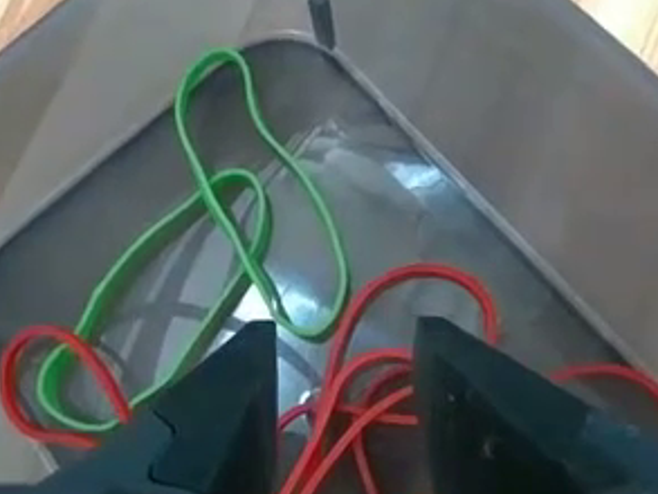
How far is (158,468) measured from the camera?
0.205 ft

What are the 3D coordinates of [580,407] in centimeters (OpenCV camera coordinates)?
(2.6, 1.7, 7.8)

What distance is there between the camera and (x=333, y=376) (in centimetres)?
17.2

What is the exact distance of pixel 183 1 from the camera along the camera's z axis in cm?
20.5

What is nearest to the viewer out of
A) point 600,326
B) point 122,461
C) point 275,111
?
point 122,461

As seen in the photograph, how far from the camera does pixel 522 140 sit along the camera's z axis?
18.3 cm

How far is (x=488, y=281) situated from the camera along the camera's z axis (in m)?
0.175

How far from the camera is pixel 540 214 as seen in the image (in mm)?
178

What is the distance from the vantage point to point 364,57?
0.636 feet

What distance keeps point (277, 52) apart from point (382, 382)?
0.302ft

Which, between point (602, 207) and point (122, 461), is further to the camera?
point (602, 207)

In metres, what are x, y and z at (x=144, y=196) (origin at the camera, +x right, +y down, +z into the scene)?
(-0.049, -0.013, 0.190)

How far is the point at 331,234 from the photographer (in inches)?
7.12

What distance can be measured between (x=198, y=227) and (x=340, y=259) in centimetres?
3.8

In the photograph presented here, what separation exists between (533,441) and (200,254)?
127 millimetres

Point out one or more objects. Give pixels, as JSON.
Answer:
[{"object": "green band", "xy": [225, 230]}]

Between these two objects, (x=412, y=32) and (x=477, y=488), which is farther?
(x=412, y=32)
